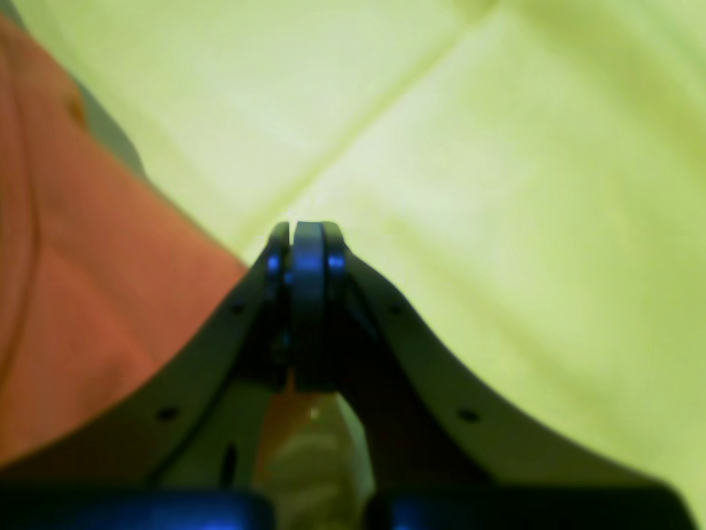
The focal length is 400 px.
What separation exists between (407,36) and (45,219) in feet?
0.517

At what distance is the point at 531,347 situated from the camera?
0.185 m

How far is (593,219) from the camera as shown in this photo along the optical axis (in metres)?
0.190

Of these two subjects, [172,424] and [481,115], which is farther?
[481,115]

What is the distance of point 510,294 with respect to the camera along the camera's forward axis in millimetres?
183

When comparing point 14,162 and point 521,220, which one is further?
point 521,220

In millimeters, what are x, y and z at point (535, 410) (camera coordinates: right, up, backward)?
(80, -64, -186)

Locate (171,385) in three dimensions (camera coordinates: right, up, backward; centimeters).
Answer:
(-2.9, -1.9, -6.1)

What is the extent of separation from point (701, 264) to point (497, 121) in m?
0.118

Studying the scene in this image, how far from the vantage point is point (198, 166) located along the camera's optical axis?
154mm

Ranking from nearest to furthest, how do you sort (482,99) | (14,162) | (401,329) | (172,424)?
(172,424), (401,329), (14,162), (482,99)

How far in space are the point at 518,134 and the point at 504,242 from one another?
0.154 ft

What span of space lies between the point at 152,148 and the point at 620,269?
0.207 metres

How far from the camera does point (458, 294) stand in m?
0.178

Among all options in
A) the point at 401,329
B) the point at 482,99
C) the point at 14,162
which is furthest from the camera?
the point at 482,99

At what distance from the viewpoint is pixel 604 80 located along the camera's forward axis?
0.620 ft

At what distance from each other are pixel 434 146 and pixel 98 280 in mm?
142

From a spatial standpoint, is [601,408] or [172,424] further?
[601,408]

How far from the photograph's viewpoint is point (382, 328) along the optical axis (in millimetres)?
78

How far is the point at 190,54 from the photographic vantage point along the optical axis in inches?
6.00

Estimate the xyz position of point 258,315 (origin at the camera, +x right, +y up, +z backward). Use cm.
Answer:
(-2.0, -1.0, -8.2)

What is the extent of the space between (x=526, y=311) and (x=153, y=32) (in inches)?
7.57

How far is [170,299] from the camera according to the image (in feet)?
0.465
